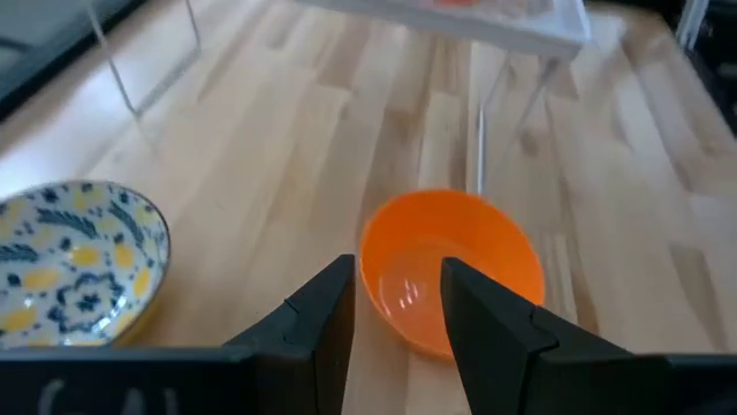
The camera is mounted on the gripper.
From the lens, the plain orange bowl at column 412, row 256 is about 11.3 inches away.
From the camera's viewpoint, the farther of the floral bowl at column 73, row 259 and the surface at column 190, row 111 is the surface at column 190, row 111.
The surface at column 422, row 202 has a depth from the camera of 11.0 inches.
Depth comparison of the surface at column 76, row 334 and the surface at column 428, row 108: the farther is the surface at column 428, row 108.
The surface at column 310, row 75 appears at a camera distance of 16.2 inches.
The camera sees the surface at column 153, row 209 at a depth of 8.9 inches.
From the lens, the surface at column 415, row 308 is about 10.4 inches away.
